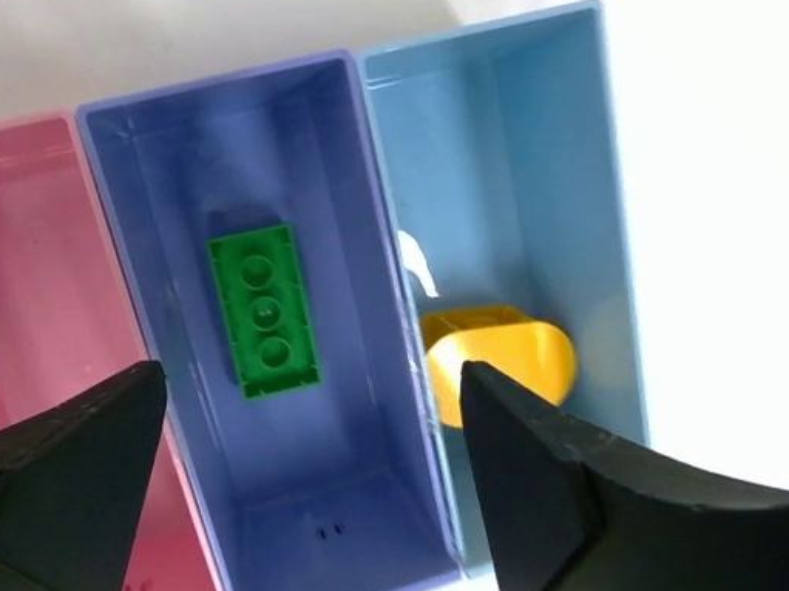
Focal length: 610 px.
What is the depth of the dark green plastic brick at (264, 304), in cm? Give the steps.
Real size ≈ 6.2 cm
Opposite edges: (249, 232), (283, 391)
Size in pixels = √((283 - 249)² + (391 - 232)²) = 163 px
Depth = focal length · real size / size in pixels = 610 · 6.2 / 163 = 23.2 cm
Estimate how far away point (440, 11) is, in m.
0.23
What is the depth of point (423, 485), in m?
0.20
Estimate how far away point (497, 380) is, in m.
0.12
